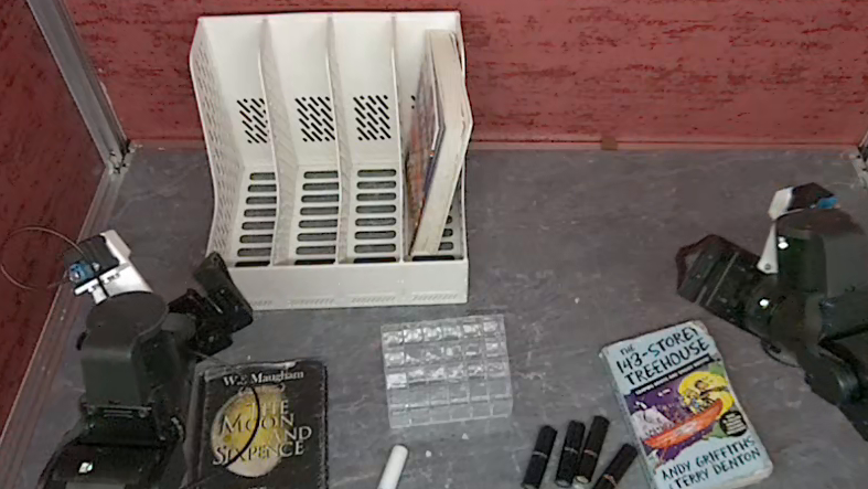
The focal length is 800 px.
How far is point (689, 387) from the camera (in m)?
0.948
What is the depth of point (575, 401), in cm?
96.9
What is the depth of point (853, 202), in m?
1.190
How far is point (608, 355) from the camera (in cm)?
98.8
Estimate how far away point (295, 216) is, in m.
1.142
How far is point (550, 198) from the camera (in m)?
1.179
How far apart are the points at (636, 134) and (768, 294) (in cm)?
60.4
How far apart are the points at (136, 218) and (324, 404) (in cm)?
43.1
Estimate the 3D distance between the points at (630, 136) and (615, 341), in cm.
40.1
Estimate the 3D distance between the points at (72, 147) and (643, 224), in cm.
83.3
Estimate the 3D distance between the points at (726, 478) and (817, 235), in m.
0.392
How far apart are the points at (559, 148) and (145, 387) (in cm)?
82.7
